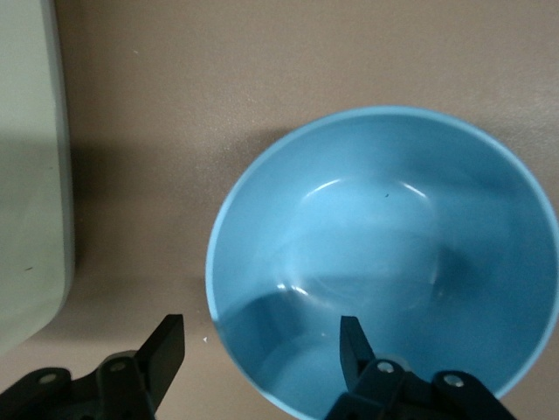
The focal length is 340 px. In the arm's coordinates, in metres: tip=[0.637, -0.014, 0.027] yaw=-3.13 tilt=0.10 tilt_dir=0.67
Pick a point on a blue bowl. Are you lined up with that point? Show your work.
Blue bowl: pixel (390, 216)
Going straight down, the gripper lands at: (260, 341)
Gap right in the image ≈ 0.066 m
Gap up in the image ≈ 0.057 m
Image right, in the arm's axes = (cos(yaw), sin(yaw)) = (cos(-3.13), sin(-3.13)) = (-1.000, -0.012)
Image up, in the arm's axes = (-sin(yaw), cos(yaw)) = (0.012, -1.000)
Move = gap right · image right + gap up · image up = 0.066 · (-1.000, -0.012) + 0.057 · (0.012, -1.000) = (-0.065, -0.058) m
Goal = tip + move = (0.637, -0.014) + (-0.065, -0.058) = (0.572, -0.072) m
Distance to move = √((-0.065)² + (-0.058)²) = 0.087 m
Lined up (within 0.02 m)? 0.087 ≥ 0.02, so no
